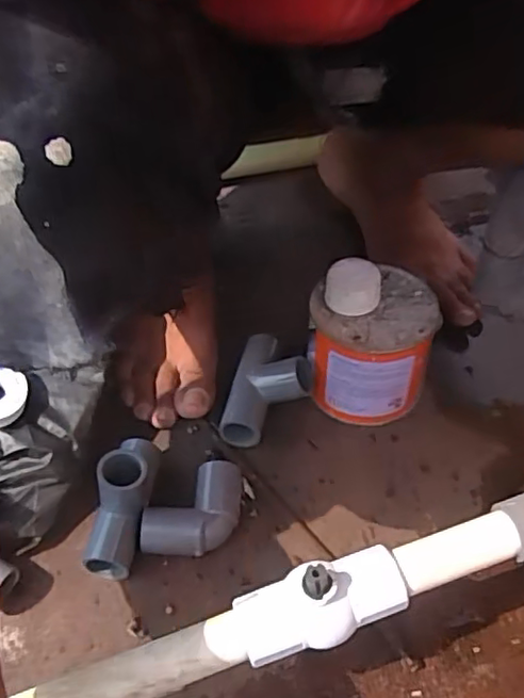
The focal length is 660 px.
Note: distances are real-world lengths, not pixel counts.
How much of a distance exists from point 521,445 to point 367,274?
0.191m

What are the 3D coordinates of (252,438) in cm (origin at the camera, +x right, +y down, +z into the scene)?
(-0.7, 7.0, 51.1)

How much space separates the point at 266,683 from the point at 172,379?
25.4cm

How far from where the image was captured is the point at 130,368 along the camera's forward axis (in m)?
0.563

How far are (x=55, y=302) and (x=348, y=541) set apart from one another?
12.76 inches

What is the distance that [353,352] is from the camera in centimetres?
48.9

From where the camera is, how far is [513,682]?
404 millimetres

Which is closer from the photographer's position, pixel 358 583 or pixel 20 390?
pixel 358 583

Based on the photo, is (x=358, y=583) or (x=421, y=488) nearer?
(x=358, y=583)

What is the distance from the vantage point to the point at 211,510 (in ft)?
1.522

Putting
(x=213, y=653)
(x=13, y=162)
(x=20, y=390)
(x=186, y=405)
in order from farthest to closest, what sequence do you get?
(x=186, y=405)
(x=20, y=390)
(x=213, y=653)
(x=13, y=162)

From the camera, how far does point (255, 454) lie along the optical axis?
1.715 feet

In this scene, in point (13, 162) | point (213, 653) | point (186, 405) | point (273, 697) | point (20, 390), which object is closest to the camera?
point (13, 162)

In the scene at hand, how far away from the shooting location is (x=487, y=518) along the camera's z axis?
0.359m

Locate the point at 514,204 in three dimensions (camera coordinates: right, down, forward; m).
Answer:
(0.170, -0.097, 0.448)

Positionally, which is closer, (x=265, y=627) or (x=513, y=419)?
(x=265, y=627)

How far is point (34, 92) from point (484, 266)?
1.280 ft

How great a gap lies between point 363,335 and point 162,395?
176 millimetres

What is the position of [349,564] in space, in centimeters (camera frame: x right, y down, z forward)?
(4.7, 11.5, 34.5)

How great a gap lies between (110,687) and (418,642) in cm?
20.8

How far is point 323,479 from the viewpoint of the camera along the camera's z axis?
0.507m

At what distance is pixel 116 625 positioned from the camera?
43.3cm

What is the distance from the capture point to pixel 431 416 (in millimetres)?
551
